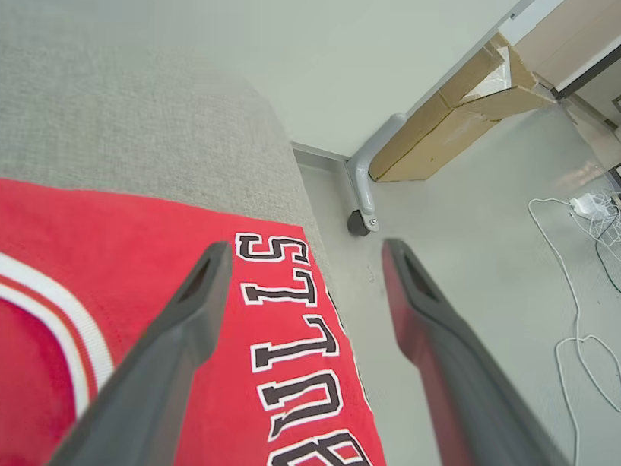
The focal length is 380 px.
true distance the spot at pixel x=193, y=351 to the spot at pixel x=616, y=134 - 472.1 centimeters
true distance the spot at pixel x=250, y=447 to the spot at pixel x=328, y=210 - 79.8 centimeters
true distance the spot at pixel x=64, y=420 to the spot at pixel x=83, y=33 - 25.6 centimeters
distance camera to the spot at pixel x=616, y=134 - 362.8 centimeters
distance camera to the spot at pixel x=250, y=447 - 16.1 centimeters
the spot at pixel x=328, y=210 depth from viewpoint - 94.2 centimeters
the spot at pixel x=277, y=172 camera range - 30.9 centimeters
